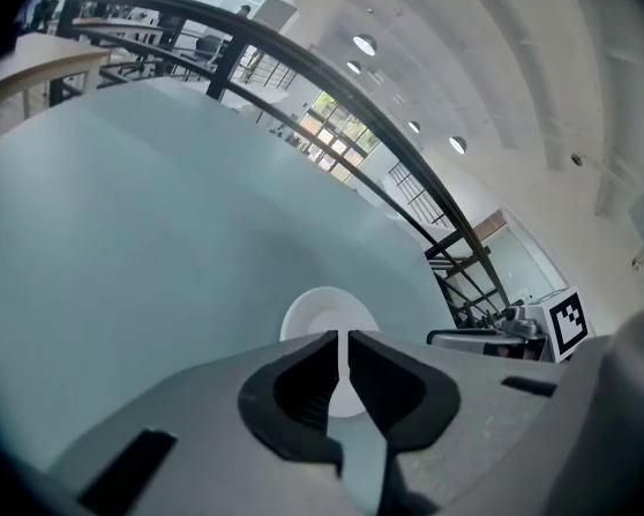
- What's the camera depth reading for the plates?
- ~0.23 m.
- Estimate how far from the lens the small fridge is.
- I don't see any small fridge in this image.
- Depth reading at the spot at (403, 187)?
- ~6.19 m.
